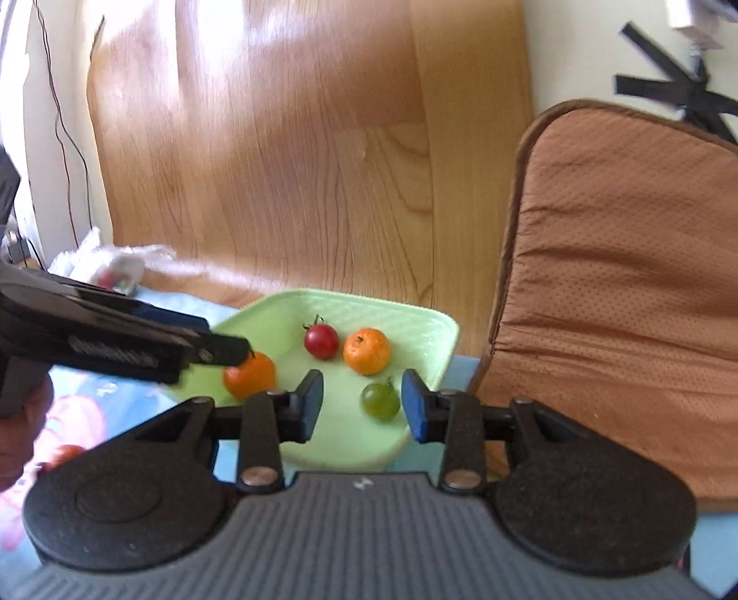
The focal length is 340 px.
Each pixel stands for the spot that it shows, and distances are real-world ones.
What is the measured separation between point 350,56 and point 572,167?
20.7cm

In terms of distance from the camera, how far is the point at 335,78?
0.868ft

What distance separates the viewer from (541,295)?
0.269m

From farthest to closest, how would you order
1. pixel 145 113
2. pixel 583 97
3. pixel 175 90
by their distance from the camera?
pixel 145 113 > pixel 175 90 > pixel 583 97

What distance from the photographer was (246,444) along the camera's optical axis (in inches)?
2.65

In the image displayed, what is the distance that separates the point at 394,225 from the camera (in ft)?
1.077

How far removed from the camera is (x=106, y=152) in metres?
0.505

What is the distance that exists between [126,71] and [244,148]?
1.115 feet

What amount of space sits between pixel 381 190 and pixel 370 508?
301mm

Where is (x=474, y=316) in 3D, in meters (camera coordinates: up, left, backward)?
(-0.019, -0.111, -0.324)

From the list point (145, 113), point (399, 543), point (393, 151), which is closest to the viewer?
point (399, 543)

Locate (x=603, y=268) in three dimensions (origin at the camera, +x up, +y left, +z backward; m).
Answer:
(0.024, -0.202, -0.234)

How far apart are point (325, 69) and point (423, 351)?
0.863ft

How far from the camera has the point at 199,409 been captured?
0.265ft

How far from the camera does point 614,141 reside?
19.1 cm

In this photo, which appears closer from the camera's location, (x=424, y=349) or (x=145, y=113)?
(x=424, y=349)

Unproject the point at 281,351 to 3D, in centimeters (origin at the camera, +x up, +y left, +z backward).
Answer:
(-5.0, 7.3, -30.6)

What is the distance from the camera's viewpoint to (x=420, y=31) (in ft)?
0.690

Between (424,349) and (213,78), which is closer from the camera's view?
(424,349)

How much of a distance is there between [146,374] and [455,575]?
0.385 ft

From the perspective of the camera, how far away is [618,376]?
0.737ft

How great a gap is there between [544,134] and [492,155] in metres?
0.049
